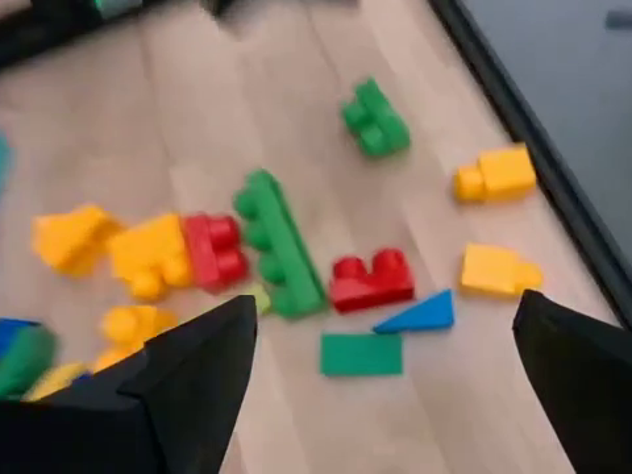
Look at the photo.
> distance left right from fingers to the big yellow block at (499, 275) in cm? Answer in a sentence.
The side offset from the fingertips to the big yellow block at (499, 275) works out to 10.2 cm to the right.
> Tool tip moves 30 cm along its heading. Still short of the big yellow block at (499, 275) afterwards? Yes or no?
No
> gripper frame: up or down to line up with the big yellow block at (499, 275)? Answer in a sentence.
In the gripper's own frame, the vertical direction toward the big yellow block at (499, 275) is down.
